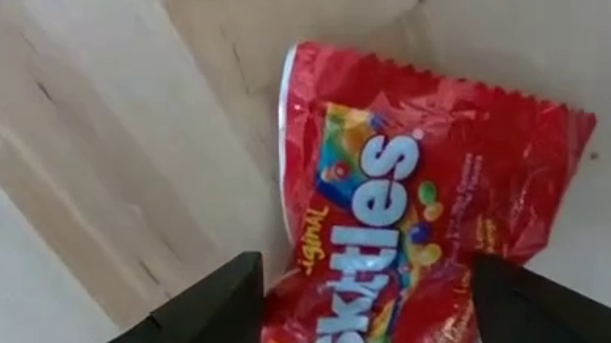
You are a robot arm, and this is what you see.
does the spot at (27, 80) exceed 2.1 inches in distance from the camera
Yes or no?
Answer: Yes.
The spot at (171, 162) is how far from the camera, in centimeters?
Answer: 10.6 centimeters.
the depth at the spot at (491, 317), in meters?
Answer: 0.095 meters.
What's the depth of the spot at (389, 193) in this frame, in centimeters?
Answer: 10.1 centimeters.
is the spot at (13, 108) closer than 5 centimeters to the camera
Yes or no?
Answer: No.
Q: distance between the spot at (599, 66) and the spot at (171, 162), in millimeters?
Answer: 96 millimeters.
